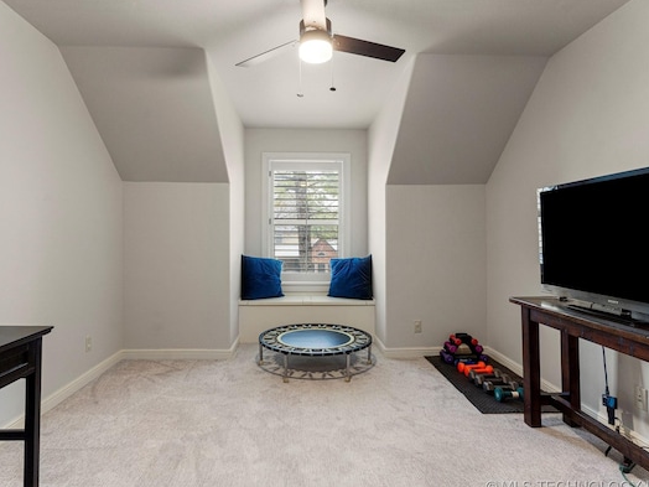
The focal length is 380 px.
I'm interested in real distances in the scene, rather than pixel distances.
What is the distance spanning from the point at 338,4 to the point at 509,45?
1263 mm

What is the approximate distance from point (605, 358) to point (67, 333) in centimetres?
350

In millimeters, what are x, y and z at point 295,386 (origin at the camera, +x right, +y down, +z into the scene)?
(-227, 1091, 2915)

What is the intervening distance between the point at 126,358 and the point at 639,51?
14.3 ft

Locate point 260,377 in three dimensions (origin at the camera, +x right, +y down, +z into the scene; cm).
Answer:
(-52, 109, 308)

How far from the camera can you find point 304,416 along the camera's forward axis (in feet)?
7.94

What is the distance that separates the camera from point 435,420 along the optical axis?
93.8 inches

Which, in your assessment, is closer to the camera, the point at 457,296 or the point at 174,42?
the point at 174,42

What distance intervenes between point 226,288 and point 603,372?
2.91 meters

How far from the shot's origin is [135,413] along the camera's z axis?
2.45 m

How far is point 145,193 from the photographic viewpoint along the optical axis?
3506mm

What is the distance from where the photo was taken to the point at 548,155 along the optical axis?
2768 millimetres

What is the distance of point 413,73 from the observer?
9.22 feet

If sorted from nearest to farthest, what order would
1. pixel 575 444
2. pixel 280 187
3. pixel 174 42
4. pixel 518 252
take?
pixel 575 444
pixel 174 42
pixel 518 252
pixel 280 187

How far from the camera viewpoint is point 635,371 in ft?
6.78

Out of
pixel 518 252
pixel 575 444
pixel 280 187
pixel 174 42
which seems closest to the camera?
pixel 575 444

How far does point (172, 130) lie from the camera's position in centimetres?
312

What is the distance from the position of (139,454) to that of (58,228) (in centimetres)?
159

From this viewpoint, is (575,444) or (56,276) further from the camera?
(56,276)

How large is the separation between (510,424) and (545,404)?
24 cm

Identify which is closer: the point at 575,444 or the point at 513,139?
the point at 575,444

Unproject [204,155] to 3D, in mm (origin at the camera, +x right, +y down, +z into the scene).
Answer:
(-1064, -782, 3316)

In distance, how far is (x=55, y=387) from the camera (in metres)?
2.53
